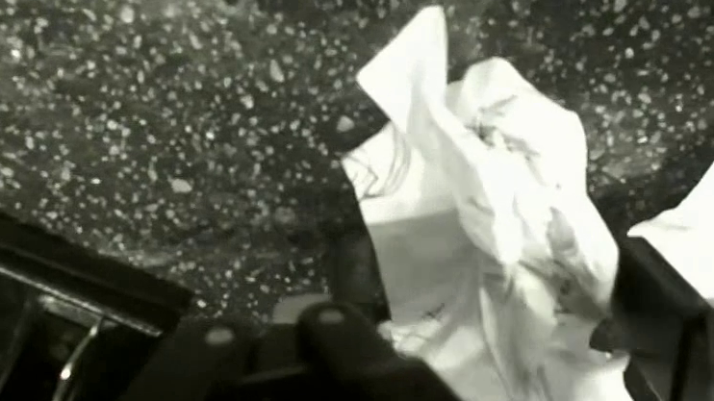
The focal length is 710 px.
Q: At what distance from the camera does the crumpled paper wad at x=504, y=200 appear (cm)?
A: Roughly 15.2 cm
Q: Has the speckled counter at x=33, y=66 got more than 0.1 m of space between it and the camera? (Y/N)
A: Y
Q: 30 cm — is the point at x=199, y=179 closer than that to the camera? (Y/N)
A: Y
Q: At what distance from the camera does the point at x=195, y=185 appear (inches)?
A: Roughly 7.2 in
